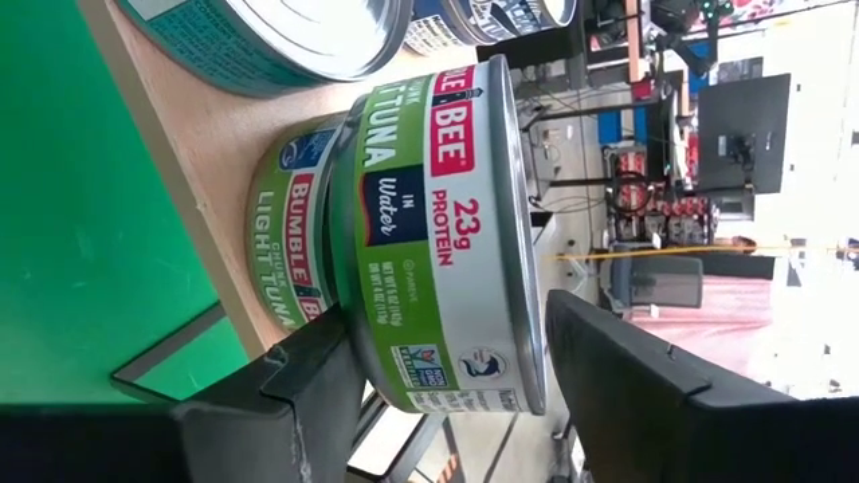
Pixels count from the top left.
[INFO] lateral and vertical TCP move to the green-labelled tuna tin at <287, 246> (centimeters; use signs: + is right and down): (-4.7, -1.4)
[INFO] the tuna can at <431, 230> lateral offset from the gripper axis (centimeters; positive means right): -1.0
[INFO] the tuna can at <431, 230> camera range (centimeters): 8.6
